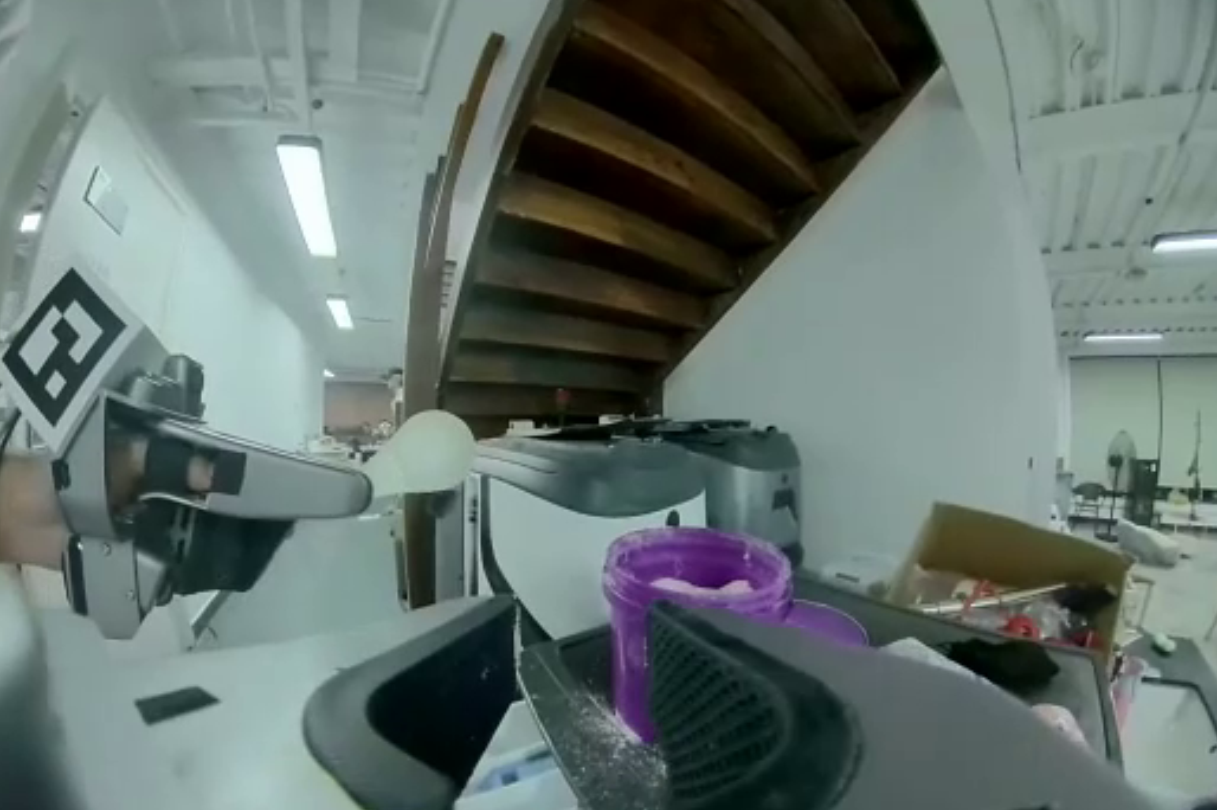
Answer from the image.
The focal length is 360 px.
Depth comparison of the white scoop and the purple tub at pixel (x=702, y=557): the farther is the purple tub.
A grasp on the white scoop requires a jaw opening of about 6.1 centimeters.
